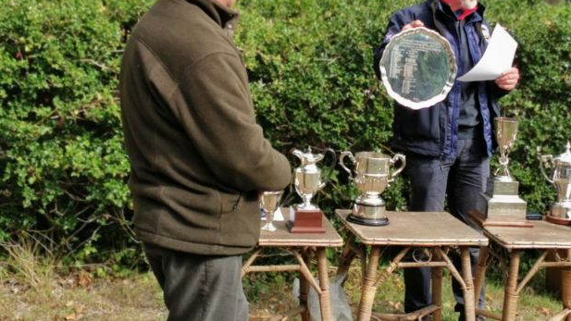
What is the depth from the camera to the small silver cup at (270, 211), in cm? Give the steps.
Edge pixels: (272, 191), (265, 230)
True size across the view ≈ 18.5 cm
Size in the image = √((272 - 265)² + (230 - 191)²) = 40 px
Focal length ≈ 830 px
Depth = focal length · true size / size in the image = 830 · 18.5 / 40 = 383.9 cm
